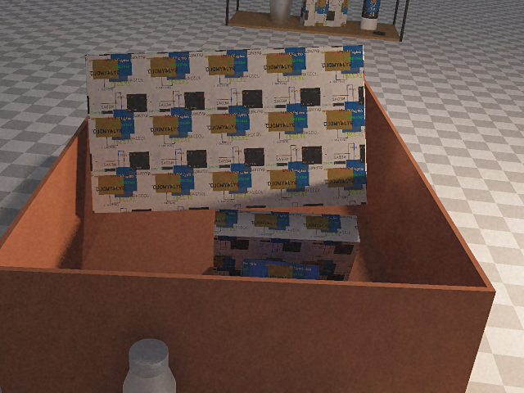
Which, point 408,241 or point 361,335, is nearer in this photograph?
point 361,335

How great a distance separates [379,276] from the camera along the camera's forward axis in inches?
30.35

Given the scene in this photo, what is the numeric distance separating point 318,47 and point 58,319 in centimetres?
40.5

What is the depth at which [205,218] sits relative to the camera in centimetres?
87.4

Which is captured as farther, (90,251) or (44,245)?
(90,251)

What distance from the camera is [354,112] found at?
2.229 feet

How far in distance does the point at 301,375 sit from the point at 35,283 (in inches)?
9.05

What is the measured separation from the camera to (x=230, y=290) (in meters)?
0.46

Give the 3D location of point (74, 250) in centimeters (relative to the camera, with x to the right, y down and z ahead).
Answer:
(-22.2, 6.4, 69.9)

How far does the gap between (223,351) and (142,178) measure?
0.27 meters

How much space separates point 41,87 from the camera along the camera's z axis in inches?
53.75

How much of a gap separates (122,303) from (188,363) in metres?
0.08

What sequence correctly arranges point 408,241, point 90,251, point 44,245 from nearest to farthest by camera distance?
point 44,245 → point 408,241 → point 90,251

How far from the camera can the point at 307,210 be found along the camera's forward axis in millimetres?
919

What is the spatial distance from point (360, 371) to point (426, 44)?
175.9 centimetres

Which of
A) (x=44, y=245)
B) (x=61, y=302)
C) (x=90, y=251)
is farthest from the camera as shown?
(x=90, y=251)

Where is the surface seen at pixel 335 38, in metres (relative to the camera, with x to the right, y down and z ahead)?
(0.252, -0.542, 2.036)

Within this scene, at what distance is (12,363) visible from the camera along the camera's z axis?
1.613 ft

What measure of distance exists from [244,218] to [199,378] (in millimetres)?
230

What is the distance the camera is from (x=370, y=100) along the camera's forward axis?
91.8 centimetres

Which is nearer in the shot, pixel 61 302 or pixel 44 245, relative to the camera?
pixel 61 302

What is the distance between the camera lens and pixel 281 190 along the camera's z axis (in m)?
0.69

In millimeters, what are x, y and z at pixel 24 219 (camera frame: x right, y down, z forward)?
(-211, 21, 525)
